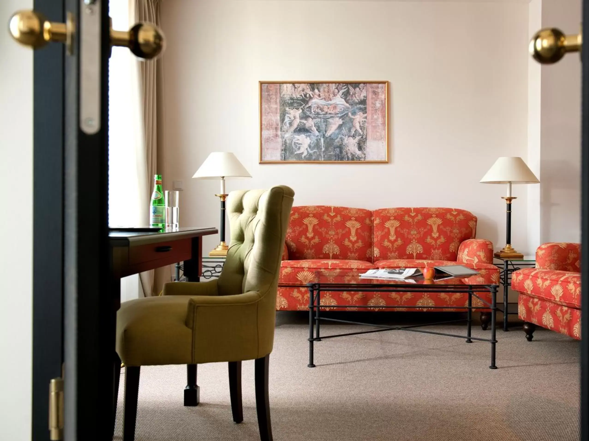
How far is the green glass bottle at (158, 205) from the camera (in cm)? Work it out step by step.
Edges: (157, 174), (157, 227)
True size ≈ 22.0 cm
Size in pixels = 227 − 174 = 53 px
Focal length ≈ 510 px
Depth = focal length × true size / size in pixels = 510 × 22.0 / 53 = 211.7 cm
